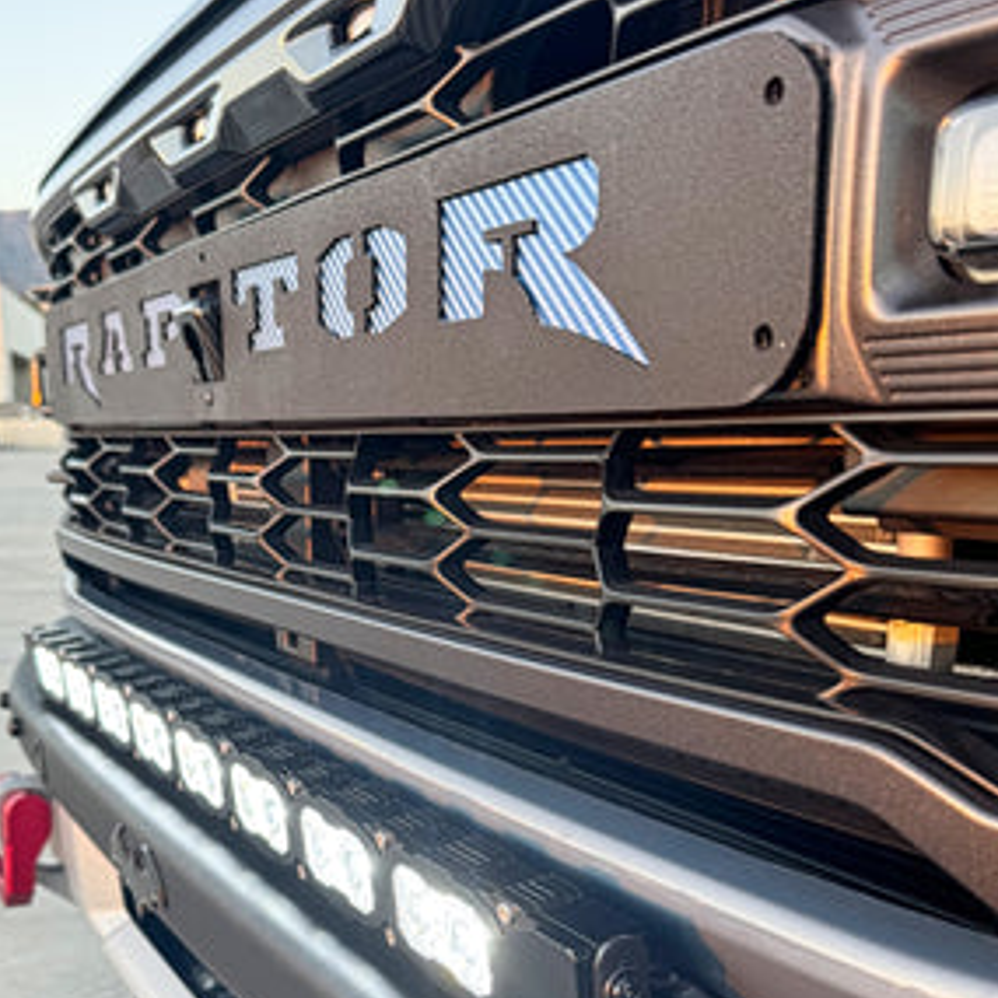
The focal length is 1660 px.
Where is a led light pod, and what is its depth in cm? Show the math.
Pixel: (442, 929)
Opposite edges: (393, 870), (491, 992)
Size in the image = sqrt((491 - 393)^2 + (992 - 870)^2) = 156 px
Real size: about 7.2 cm
Distance = focal length * real size / size in the image = 1660 * 7.2 / 156 = 76.6 cm
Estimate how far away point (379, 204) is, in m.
0.818
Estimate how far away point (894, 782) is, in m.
0.618
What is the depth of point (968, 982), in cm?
59.5
